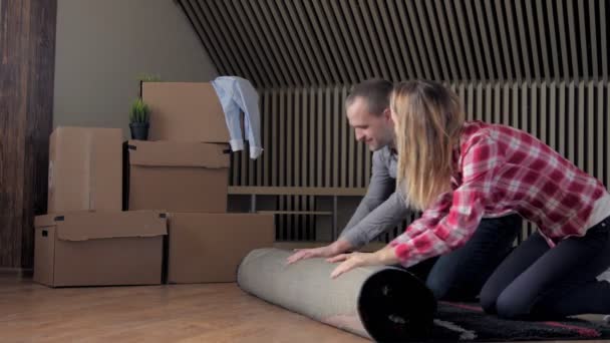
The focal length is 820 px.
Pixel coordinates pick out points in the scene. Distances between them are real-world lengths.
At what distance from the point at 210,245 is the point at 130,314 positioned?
146 centimetres

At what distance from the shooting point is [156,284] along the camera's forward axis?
4133 mm

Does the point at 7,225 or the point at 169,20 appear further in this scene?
the point at 169,20

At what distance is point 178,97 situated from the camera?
4445mm

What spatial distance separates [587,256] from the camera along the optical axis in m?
2.59

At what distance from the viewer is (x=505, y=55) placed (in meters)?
5.79

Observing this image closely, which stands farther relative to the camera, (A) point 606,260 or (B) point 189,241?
(B) point 189,241

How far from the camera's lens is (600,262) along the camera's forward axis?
262 cm

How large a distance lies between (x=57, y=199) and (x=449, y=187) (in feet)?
7.87

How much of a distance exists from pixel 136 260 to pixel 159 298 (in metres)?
0.71

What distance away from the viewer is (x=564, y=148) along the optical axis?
593cm

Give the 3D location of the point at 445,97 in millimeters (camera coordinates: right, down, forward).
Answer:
(376, -197, 2201)

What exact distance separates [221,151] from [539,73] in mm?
2616

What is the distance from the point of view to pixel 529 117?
19.6ft

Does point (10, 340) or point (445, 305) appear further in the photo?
point (445, 305)

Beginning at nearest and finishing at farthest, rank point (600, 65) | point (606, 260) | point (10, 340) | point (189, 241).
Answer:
point (10, 340) → point (606, 260) → point (189, 241) → point (600, 65)

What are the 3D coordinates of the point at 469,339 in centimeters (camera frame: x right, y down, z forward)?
(45, 46, 227)

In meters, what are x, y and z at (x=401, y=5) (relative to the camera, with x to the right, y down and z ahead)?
(0.67, -1.15, 5.73)

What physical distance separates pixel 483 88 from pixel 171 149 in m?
2.70

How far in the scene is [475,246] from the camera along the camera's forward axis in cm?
319

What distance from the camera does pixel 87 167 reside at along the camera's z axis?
4109 millimetres

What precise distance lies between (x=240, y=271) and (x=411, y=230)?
1460 millimetres

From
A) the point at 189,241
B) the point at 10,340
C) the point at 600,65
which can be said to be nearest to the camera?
the point at 10,340
